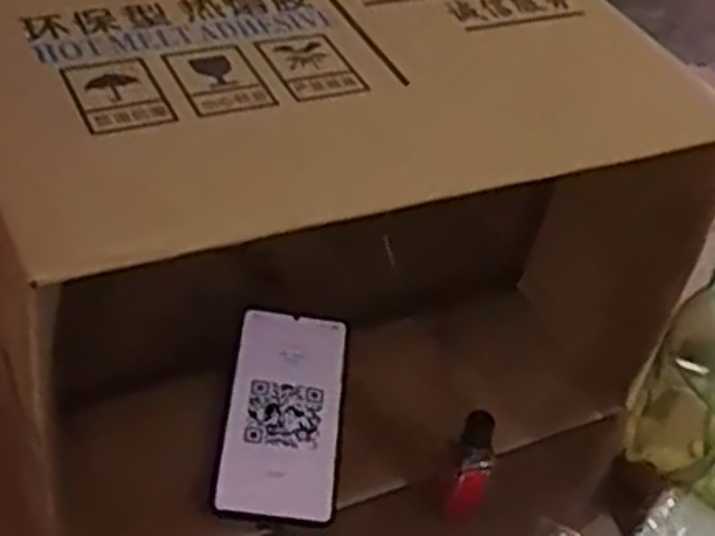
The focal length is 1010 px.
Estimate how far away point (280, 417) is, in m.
0.640
